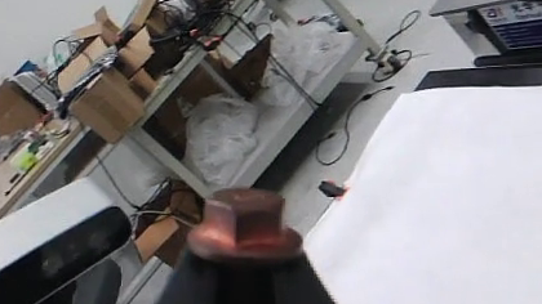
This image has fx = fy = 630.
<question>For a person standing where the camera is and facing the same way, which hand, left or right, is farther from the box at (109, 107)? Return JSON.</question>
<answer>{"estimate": "right"}</answer>
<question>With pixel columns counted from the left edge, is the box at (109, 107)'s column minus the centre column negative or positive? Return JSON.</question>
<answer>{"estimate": "negative"}</answer>
